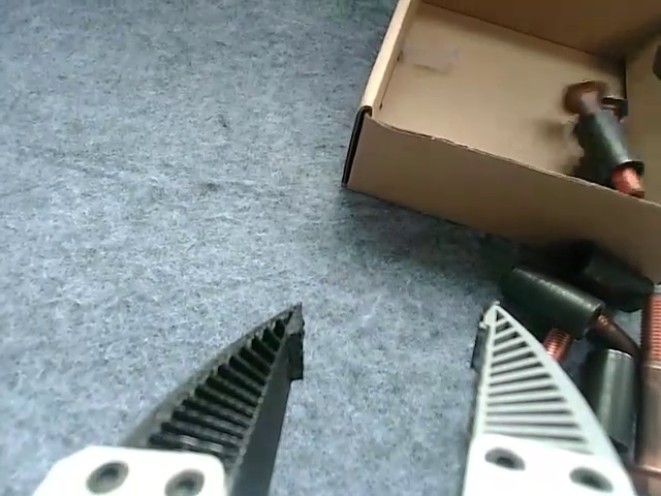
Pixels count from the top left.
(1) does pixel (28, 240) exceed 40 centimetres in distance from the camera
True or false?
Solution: false
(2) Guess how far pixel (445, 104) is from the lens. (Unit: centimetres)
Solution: Depth: 24.5 centimetres.
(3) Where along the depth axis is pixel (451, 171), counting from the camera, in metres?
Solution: About 0.185 metres from the camera.
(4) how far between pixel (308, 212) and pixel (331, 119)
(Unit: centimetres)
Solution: The distance is about 5.7 centimetres.
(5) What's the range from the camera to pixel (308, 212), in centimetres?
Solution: 20.9 centimetres from the camera.
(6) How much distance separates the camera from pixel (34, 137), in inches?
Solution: It's 8.4 inches away.
